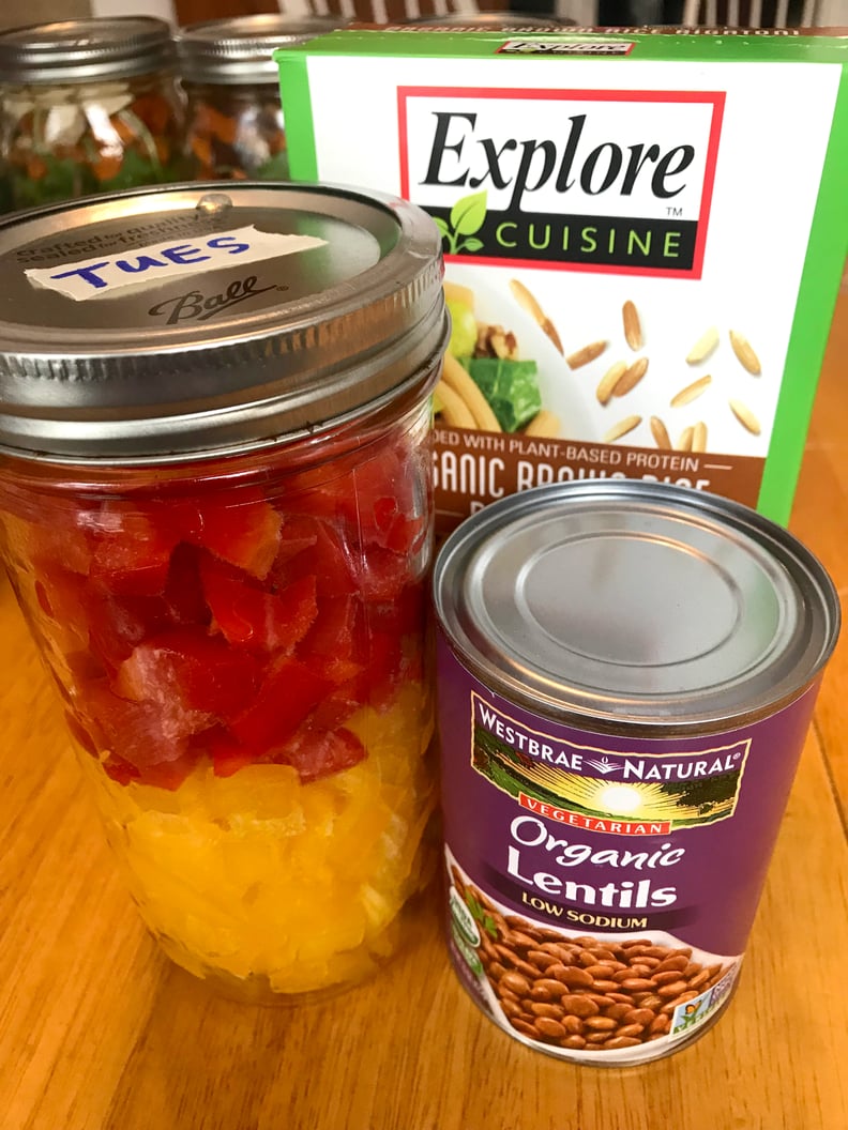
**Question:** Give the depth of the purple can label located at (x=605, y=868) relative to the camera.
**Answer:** 27.7 cm

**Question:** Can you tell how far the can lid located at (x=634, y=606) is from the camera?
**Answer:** 28.9 cm

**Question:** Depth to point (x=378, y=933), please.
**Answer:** 32.1 cm

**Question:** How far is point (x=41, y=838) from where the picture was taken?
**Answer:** 34.8 cm

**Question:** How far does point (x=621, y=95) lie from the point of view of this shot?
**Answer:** 30.5 cm

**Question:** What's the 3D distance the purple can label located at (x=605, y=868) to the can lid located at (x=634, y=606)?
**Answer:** 5.2 cm

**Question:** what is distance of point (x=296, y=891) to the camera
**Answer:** 30.3 cm

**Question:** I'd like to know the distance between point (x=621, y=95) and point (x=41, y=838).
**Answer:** 21.7 cm

